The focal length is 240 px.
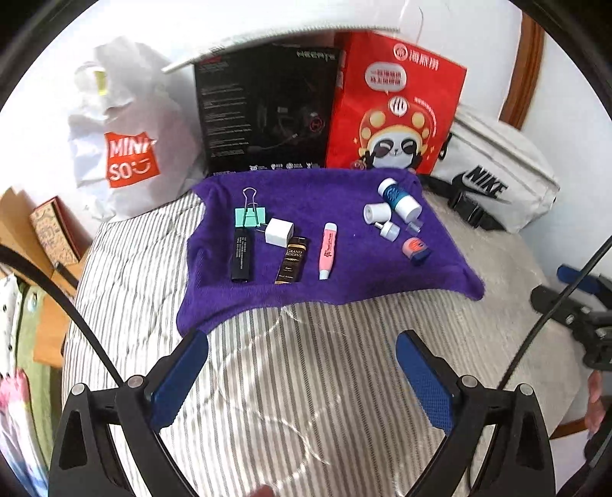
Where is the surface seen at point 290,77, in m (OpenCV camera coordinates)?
(-0.017, -0.269, 0.257)

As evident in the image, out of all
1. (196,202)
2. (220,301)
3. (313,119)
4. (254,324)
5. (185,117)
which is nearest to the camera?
(220,301)

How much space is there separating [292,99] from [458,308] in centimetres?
38.0

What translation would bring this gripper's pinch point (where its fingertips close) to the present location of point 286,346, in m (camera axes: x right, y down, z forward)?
(-0.016, 0.048, 0.099)

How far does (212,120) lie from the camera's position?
0.29m

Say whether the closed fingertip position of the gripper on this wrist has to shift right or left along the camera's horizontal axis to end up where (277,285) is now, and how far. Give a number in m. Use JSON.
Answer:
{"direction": "left", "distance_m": 0.024}

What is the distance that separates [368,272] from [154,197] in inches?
13.30

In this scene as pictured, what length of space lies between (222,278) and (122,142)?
0.771 ft

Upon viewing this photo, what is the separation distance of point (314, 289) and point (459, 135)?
1.375 ft

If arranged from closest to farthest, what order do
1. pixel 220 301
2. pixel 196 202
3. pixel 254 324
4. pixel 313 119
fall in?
pixel 220 301, pixel 254 324, pixel 313 119, pixel 196 202

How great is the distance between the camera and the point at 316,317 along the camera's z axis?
250 mm

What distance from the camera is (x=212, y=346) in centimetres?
22.2

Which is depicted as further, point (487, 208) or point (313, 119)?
point (487, 208)

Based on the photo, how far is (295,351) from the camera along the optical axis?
22.7cm

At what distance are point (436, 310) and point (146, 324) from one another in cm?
35.6

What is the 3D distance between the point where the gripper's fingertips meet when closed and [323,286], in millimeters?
107

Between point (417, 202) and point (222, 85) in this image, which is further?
point (417, 202)

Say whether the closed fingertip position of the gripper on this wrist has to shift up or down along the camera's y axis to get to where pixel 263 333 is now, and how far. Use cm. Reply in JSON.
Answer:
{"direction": "down", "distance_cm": 3.6}

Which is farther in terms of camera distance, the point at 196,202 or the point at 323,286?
the point at 196,202

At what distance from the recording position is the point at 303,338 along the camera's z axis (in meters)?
0.24

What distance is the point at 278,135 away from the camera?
335 mm

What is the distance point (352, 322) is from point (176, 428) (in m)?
0.22

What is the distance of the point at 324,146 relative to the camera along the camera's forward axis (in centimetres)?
36.4

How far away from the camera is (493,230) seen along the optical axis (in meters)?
0.37

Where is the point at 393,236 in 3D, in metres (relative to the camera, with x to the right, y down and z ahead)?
(0.125, -0.040, 0.304)

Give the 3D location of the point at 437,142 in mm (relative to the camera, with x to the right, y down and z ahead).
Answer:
(262, -239, 354)

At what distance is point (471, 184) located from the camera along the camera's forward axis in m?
0.37
